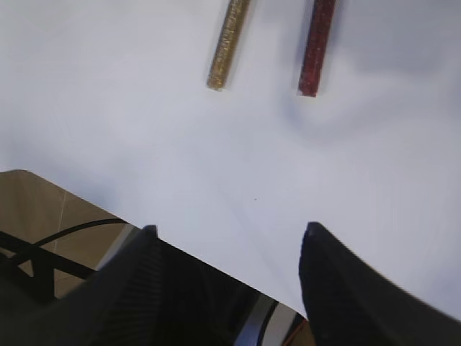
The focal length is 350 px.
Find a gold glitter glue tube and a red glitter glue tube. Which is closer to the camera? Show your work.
Gold glitter glue tube: pixel (221, 57), depth ≈ 27.2 cm
Red glitter glue tube: pixel (322, 19), depth ≈ 24.6 cm
Compare the depths: 24.6 < 27.2
Closer to the camera: red glitter glue tube
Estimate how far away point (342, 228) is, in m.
0.285
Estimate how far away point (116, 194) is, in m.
0.356
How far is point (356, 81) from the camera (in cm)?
25.5
